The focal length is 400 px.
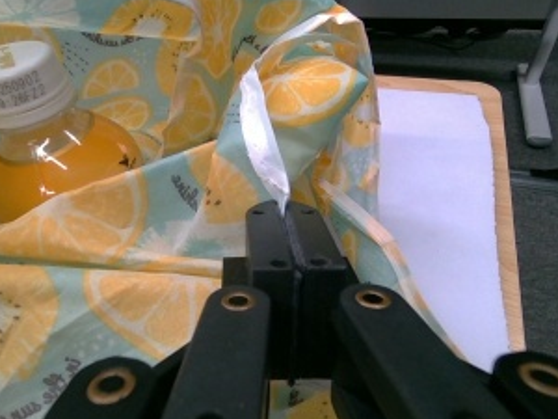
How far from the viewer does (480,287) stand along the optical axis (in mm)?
255

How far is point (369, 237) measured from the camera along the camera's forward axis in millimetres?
145

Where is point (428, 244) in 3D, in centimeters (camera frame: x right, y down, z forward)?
(9.8, 2.3, 27.7)

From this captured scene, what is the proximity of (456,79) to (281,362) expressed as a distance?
1.823 meters

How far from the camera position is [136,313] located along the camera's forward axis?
136mm

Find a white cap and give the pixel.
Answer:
[15,73]

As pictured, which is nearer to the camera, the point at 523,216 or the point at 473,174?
the point at 473,174

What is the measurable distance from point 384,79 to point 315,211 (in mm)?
392

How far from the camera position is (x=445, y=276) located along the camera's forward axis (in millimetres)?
261

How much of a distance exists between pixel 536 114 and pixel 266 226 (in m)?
1.606

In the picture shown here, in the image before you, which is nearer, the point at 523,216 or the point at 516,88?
the point at 523,216

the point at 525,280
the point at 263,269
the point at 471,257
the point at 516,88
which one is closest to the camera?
the point at 263,269

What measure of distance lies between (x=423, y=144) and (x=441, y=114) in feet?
0.159

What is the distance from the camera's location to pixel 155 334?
134 mm

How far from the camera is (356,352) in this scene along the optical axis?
0.065 metres

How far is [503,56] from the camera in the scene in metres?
1.762

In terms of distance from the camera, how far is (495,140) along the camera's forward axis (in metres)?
0.357

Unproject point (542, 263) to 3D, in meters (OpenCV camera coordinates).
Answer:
(0.671, 0.138, 1.091)
